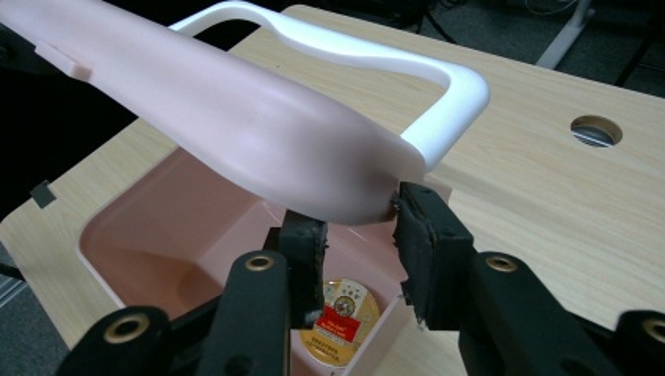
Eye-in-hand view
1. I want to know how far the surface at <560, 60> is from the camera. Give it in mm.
1356 mm
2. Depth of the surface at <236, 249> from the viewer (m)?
0.361 m
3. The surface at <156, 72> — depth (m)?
0.090 m
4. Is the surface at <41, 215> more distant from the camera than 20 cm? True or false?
true
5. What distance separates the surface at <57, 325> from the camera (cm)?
34.6 cm
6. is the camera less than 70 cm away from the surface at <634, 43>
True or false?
false
